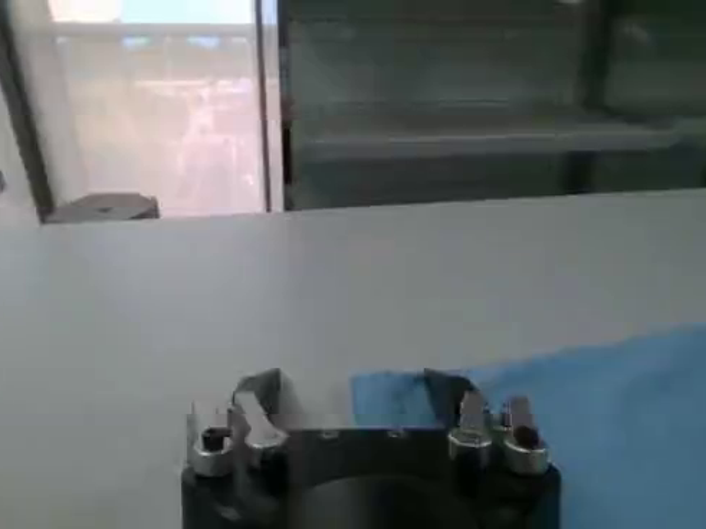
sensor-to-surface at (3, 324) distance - 0.259 meters
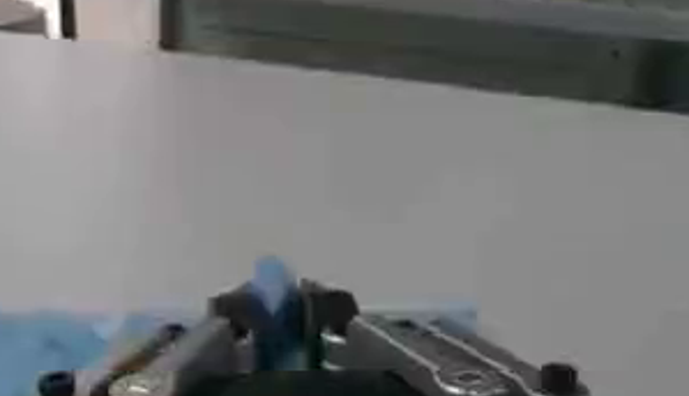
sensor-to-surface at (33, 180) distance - 0.402 meters
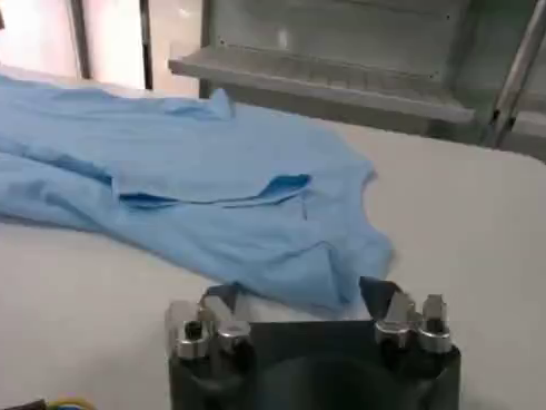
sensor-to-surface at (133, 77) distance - 1.804 meters
